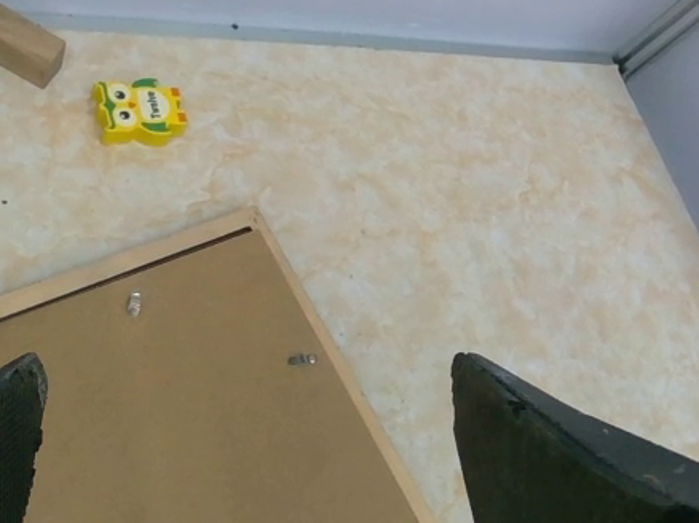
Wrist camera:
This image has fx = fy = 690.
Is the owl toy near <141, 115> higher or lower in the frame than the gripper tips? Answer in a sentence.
The owl toy near <141, 115> is higher in the frame.
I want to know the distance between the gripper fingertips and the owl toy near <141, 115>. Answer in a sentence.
The separation between the fingertips and the owl toy near <141, 115> measures 43.3 centimetres.
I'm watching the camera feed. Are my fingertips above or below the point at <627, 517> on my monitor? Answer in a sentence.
In the photo, the fingertips are above the point at <627, 517>.
